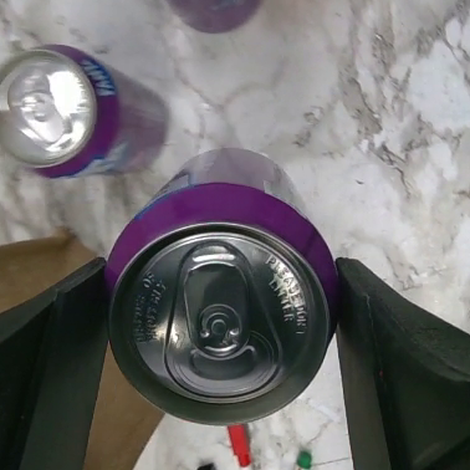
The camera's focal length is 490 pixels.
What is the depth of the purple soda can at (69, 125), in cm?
23.7
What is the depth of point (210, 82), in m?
0.33
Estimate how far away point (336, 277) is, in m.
0.13
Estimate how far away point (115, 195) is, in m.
0.34
